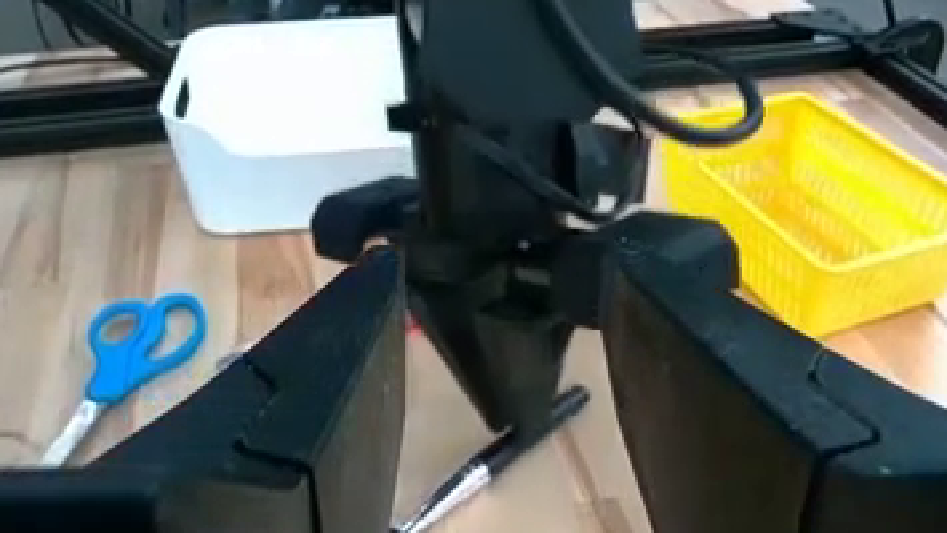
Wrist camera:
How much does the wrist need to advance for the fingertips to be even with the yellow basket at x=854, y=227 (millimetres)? Approximately 346 millimetres
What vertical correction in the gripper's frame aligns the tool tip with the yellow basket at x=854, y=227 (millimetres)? Down by 162 millimetres
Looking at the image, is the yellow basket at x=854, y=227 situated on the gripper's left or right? Right
